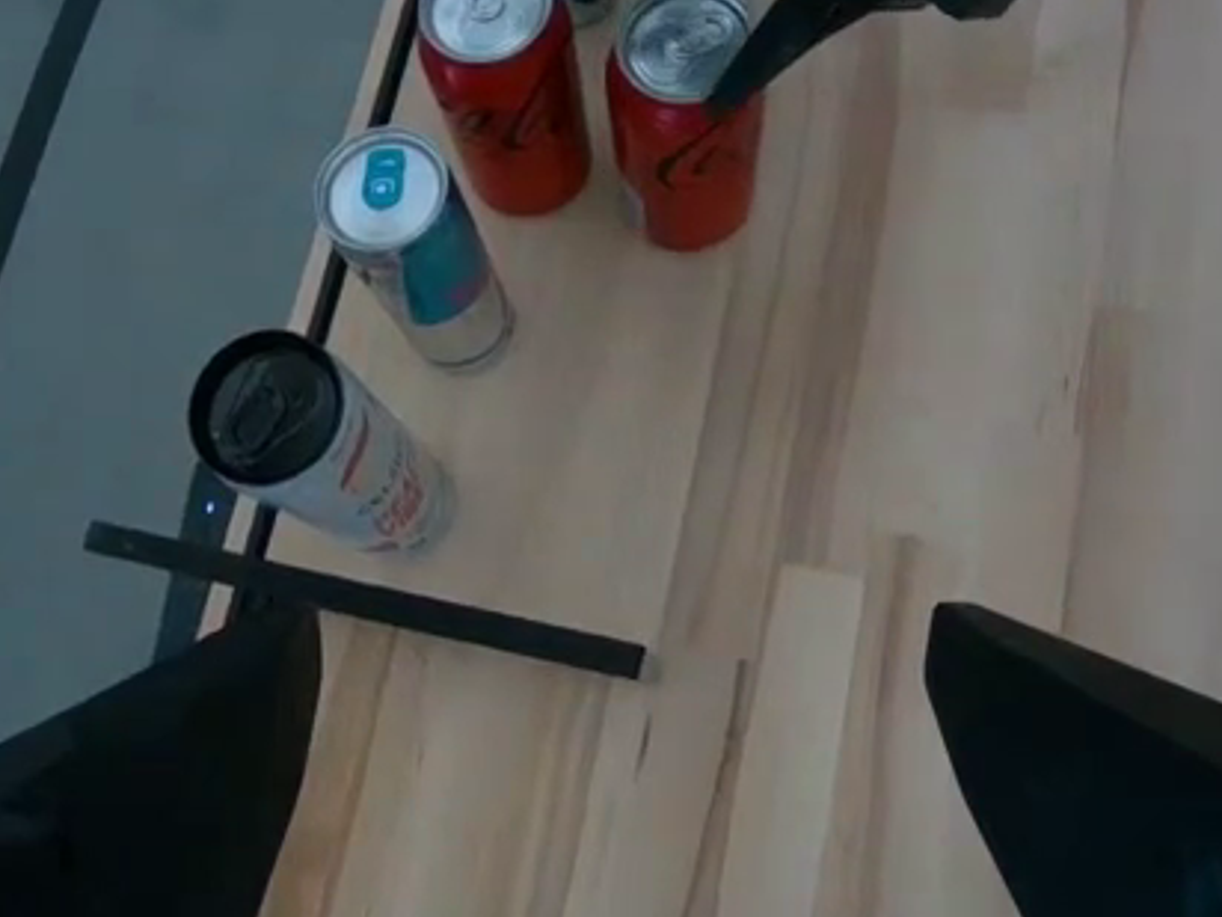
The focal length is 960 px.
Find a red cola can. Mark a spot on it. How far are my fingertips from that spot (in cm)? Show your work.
Where the fingertips would meet: pixel (653, 655), depth: about 11.0 cm
Red cola can: pixel (493, 19), depth: about 38.1 cm
Ahead = object depth - fingertip depth = 38.1 - 11.0 = 27.1 cm
Right of the fingertips: about -3.8 cm
Down from the fingertips: about -20.6 cm
Straight-line distance = sqrt(ahead^2 + right^2 + down^2) = sqrt(27.1^2 + (-3.8)^2 + (-20.6)^2) = 34.3 cm
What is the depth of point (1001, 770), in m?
0.094
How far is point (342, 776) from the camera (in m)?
0.486
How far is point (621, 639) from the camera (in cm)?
43.9
